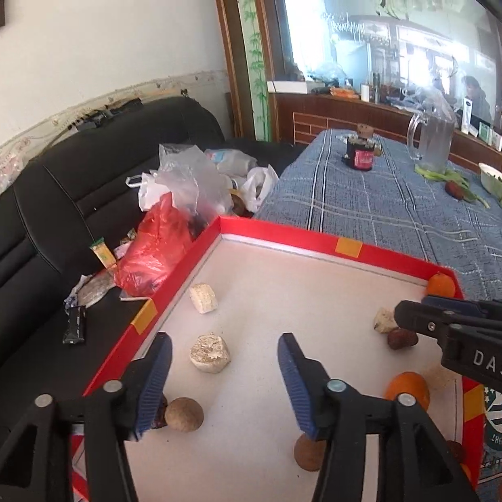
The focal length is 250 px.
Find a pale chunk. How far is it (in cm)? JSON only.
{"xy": [209, 353], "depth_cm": 15.3}
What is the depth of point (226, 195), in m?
0.766
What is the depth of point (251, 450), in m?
0.117
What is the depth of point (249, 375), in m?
0.154
